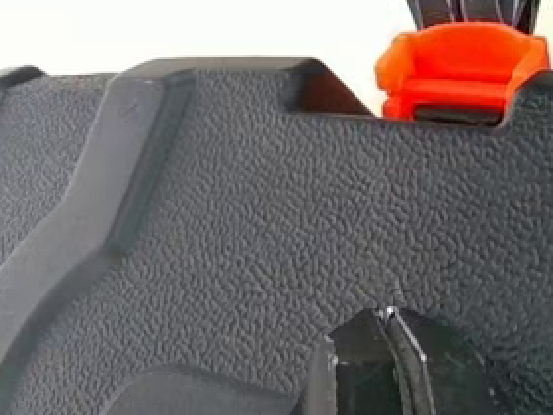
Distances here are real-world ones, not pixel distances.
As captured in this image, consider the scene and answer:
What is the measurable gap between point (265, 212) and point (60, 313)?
38 millimetres

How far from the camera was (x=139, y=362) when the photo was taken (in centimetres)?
11.5

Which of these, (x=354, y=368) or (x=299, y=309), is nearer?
(x=354, y=368)

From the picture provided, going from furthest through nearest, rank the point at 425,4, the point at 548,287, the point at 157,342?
the point at 425,4
the point at 157,342
the point at 548,287

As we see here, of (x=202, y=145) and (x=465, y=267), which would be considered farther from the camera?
(x=202, y=145)

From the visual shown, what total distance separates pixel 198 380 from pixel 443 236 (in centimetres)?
3.9

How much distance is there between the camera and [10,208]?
14.9 centimetres

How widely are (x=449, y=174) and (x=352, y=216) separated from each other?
1.5 cm

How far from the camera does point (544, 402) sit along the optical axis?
0.09 meters

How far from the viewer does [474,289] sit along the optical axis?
9.9cm

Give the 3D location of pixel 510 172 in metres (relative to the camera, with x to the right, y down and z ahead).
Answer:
(0.032, -0.005, 0.105)

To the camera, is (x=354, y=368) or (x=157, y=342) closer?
(x=354, y=368)

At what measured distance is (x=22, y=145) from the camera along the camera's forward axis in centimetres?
15.6

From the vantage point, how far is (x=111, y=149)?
140 mm

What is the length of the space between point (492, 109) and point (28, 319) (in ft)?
0.27

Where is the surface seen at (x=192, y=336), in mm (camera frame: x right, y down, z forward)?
(-12, 19, 113)

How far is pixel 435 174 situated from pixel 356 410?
4.6cm

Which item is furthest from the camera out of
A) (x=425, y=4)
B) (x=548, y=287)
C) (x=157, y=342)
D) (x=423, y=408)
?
(x=425, y=4)

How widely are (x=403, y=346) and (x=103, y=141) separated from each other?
7.5 centimetres

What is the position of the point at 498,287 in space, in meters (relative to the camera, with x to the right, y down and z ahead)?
(0.028, 0.010, 0.098)

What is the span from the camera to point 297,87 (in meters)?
0.13

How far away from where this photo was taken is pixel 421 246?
105mm

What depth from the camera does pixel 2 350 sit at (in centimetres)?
12.9
